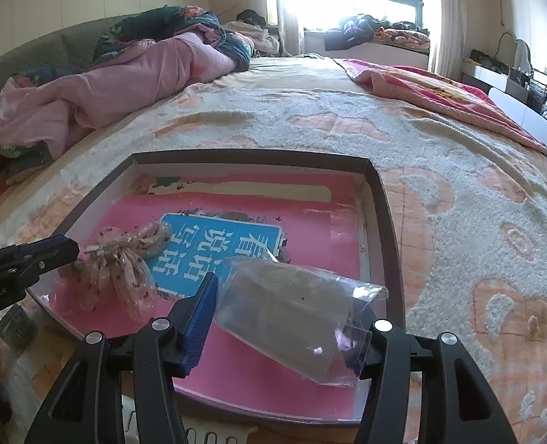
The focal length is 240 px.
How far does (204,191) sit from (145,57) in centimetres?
66.7

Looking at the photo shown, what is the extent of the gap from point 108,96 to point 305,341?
0.759 meters

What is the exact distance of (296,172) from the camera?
25.0 centimetres

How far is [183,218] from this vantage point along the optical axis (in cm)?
21.9

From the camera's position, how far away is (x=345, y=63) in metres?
1.056

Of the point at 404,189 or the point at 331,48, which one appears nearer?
the point at 404,189

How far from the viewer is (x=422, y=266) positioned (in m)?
0.171

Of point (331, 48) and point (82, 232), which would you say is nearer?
point (82, 232)

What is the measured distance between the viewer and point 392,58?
1.833 metres

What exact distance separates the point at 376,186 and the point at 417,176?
0.122 metres

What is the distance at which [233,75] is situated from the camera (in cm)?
84.4

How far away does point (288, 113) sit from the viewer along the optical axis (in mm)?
423

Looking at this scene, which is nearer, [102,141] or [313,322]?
[313,322]

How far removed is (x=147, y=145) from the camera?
0.387 metres

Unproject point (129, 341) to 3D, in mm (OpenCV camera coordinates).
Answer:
(-52, 43, 66)

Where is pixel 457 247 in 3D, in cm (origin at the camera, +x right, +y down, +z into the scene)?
(17.8, 2.5, 17.8)

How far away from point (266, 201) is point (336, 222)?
0.237 ft
